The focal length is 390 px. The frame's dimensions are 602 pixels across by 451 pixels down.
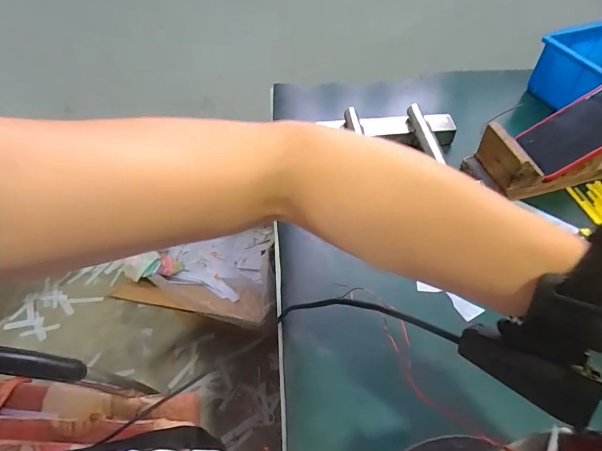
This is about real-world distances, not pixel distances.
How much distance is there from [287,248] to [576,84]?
50.6 centimetres

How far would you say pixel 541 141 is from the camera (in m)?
0.508

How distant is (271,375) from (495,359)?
93.5cm

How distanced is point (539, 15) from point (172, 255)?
1.293 metres

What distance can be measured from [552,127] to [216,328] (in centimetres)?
94.8

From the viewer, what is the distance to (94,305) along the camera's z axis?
3.893 ft

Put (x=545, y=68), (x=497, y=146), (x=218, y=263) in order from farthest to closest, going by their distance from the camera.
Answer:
(x=218, y=263)
(x=545, y=68)
(x=497, y=146)

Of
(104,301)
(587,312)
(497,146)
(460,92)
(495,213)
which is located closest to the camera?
(587,312)

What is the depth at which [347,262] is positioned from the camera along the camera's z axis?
0.441 metres

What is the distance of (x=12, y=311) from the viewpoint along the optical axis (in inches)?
47.24

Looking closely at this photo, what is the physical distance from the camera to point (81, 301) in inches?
47.26

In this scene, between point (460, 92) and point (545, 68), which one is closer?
point (545, 68)

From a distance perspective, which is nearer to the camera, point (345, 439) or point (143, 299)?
point (345, 439)

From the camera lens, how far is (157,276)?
84.4 cm

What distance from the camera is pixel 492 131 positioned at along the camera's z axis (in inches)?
18.60

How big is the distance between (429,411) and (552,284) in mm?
215

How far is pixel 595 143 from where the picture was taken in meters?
0.474

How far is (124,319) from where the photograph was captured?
1152mm

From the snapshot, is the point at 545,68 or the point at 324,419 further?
the point at 545,68

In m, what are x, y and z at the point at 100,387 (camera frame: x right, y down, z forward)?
(-0.268, 0.220, 0.537)

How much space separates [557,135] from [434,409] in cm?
39.8

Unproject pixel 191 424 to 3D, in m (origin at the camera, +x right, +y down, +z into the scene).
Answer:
(-0.156, 0.289, 0.562)

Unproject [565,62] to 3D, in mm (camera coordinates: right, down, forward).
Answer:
(399, -243, 570)
